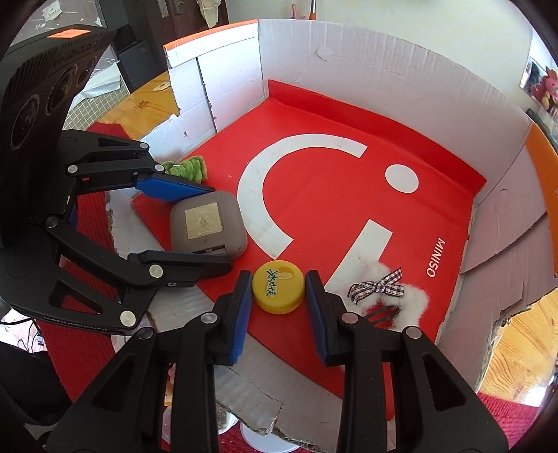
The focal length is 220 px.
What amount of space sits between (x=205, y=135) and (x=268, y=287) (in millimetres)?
155

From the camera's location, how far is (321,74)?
157 millimetres

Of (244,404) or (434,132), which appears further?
(434,132)

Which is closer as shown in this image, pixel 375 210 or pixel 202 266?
pixel 202 266

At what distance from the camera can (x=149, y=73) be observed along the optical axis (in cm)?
154.7

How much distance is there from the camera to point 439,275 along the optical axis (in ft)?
0.352

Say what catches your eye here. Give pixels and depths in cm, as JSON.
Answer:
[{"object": "checked bow", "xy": [378, 288], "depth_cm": 9.6}, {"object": "yellow cap", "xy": [278, 286], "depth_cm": 10.4}]

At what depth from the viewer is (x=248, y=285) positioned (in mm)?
101

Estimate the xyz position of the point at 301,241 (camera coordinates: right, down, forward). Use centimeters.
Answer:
(1.4, 1.2, 12.9)

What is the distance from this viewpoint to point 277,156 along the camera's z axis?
167mm

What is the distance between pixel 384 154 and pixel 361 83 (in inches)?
2.49

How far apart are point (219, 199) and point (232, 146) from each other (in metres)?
0.075

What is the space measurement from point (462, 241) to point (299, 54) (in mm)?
206

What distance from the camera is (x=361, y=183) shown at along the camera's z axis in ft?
0.487

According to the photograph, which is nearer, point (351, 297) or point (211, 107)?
point (351, 297)

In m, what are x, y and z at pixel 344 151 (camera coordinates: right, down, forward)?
(0.055, -0.058, 0.165)

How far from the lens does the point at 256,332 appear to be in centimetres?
10.2

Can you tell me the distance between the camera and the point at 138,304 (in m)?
0.076
